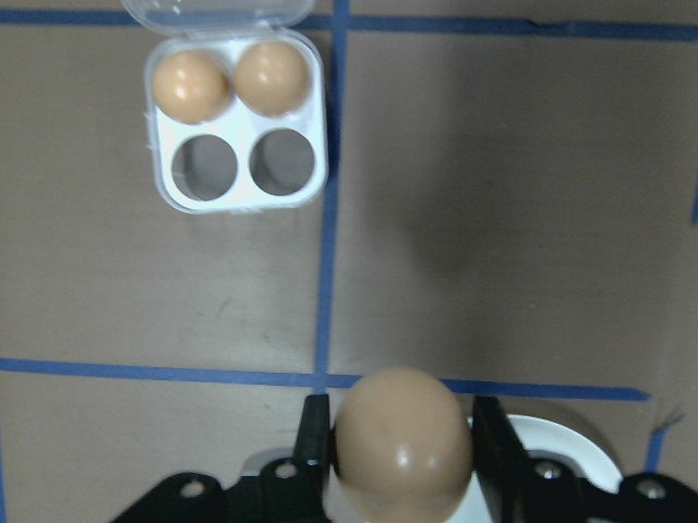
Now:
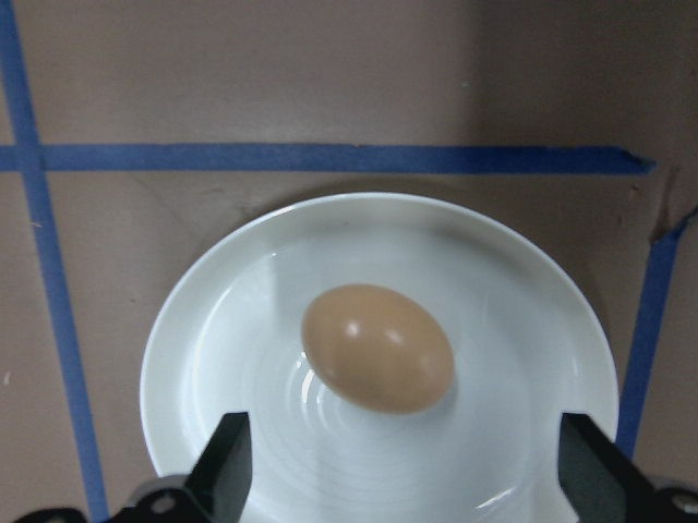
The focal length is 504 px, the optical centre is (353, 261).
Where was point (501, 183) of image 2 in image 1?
[572, 403]
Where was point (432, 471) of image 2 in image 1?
out of view
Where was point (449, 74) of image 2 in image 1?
[548, 351]
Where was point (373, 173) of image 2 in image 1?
[506, 395]
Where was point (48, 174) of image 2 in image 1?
[328, 389]
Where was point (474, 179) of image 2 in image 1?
[559, 400]
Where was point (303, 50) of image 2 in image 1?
[475, 337]
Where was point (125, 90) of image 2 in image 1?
[379, 350]
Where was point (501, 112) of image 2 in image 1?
[573, 369]
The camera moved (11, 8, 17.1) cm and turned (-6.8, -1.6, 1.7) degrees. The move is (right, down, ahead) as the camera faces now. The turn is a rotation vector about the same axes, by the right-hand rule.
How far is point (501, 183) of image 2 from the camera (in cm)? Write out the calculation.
Same point in image 1: (572, 403)
Lens distortion: small
With the camera's turn undone = (572, 403) rotated by (6.8, 1.6, -1.7) degrees = (586, 335)
Shift in y = 335 - 183 = 152 px
Pixels from centre = 335 - 261 = 74 px
Depth = (focal length × move down - pixels from centre × move ahead) / shift = (504 × 8 - 74 × 17.1) / 152 = (4032 - 1265.4) / 152 = 2766.6 / 152 = 18.2 cm
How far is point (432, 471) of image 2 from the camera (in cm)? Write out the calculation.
Same point in image 1: out of view, so can't triangulate
Estimated depth ≈ 21.8 cm
